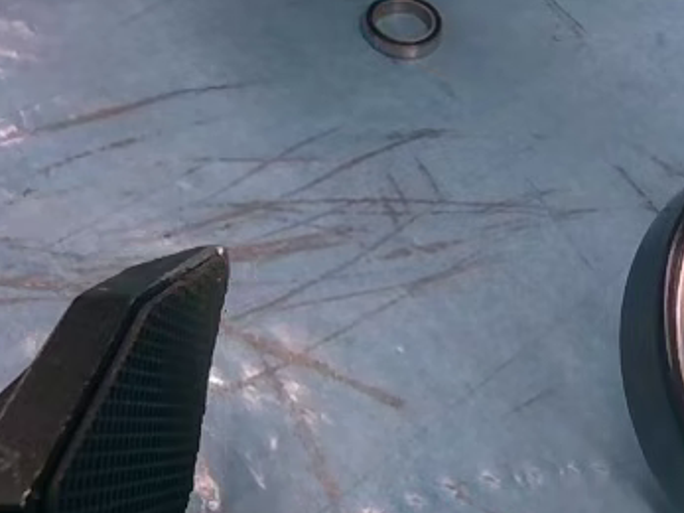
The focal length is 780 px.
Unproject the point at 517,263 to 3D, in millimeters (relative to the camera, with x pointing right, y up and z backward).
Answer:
(37, -1, -163)

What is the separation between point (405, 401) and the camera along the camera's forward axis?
5.77 inches

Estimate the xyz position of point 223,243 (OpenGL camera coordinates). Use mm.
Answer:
(-24, 3, -163)

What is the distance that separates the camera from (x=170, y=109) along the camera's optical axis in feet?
0.594

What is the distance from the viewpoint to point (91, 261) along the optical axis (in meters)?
0.159

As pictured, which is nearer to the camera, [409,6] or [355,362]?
[355,362]

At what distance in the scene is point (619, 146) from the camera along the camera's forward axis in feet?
0.600

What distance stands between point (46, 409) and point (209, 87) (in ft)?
0.427

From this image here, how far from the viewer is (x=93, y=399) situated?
0.068m

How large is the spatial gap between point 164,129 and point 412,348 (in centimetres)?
7.5

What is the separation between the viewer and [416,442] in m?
0.143

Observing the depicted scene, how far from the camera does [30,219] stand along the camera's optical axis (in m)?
0.163

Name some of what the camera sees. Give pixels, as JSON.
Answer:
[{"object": "loose metal ring", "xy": [401, 24]}]

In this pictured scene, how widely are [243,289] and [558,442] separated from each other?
0.219 feet

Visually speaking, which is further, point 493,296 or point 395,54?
point 395,54

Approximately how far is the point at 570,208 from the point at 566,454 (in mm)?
56

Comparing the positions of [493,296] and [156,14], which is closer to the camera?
[493,296]

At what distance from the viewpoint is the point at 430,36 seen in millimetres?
196
